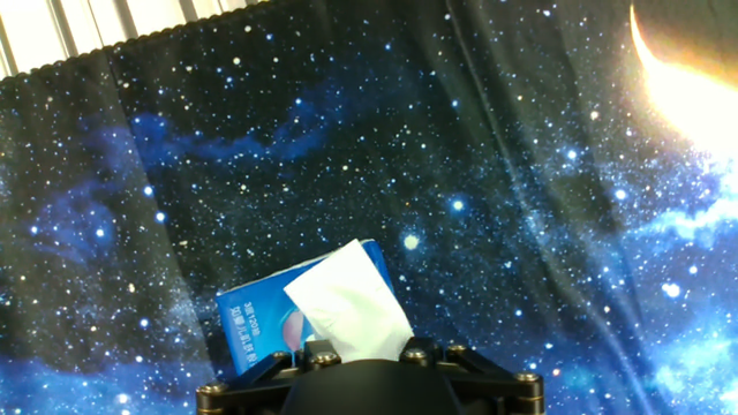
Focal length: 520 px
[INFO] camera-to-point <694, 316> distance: 32.8 cm
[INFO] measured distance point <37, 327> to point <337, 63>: 25.0 cm
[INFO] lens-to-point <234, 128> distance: 33.1 cm
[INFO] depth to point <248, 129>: 33.1 cm
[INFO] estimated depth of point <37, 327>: 32.4 cm
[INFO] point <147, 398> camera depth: 32.3 cm
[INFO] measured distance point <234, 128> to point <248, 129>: 0.9 cm
